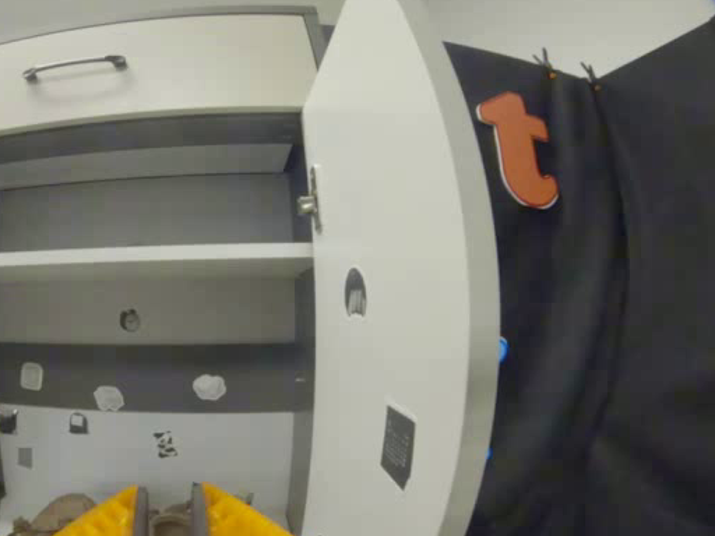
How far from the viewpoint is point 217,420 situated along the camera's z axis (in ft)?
2.06

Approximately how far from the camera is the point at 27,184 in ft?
1.82

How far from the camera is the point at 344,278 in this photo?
0.31m

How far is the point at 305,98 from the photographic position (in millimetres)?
409

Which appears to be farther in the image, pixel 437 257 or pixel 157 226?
pixel 157 226

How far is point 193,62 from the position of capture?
39.4 centimetres

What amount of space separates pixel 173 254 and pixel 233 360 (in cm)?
31.2

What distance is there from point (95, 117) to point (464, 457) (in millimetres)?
433

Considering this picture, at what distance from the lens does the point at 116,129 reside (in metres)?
0.39

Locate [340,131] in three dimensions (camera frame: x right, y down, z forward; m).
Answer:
(-0.006, -0.104, 0.297)

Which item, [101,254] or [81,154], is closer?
[101,254]

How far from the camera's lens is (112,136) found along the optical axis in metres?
0.40

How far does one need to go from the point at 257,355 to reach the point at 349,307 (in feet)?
1.34

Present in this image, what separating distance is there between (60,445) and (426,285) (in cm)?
67.4

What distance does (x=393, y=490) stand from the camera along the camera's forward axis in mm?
197

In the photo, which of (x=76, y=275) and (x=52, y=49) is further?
(x=76, y=275)

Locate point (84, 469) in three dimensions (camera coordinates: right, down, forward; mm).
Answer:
(-408, 375, 548)

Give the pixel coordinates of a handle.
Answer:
(76,67)
